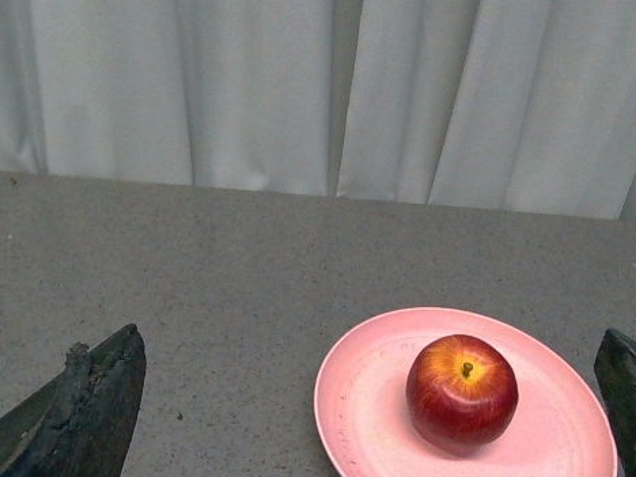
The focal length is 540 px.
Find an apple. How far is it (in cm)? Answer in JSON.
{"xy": [462, 390], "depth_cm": 37.5}
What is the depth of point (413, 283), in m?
0.595
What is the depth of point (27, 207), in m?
0.686
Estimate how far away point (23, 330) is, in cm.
50.1
